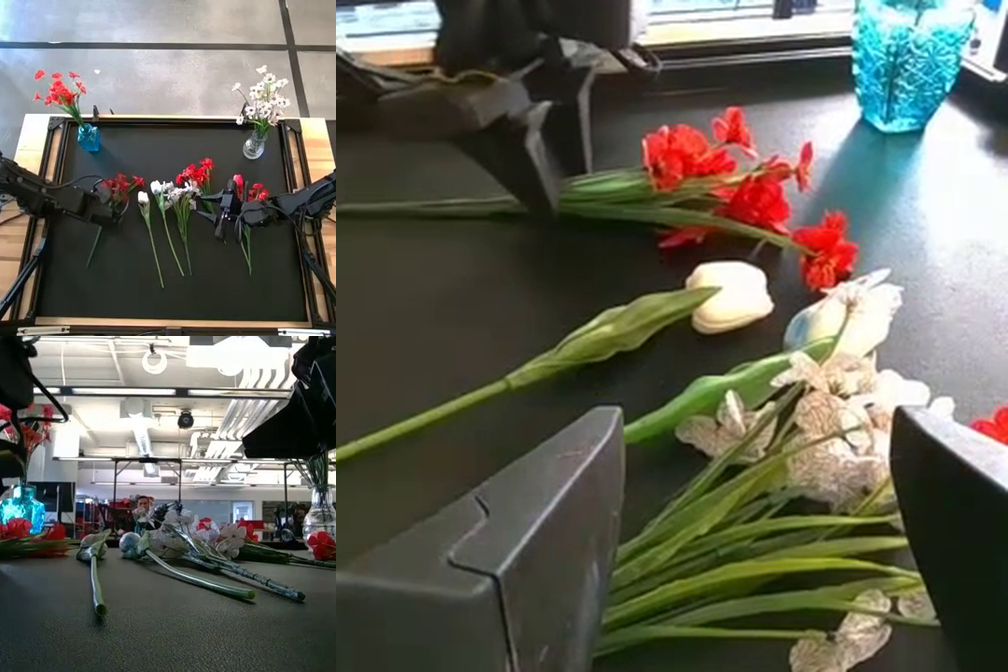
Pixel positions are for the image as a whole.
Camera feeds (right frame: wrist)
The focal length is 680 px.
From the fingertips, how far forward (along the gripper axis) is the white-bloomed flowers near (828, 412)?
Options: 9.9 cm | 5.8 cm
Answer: 9.9 cm
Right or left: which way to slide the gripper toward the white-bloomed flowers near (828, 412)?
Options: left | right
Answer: right
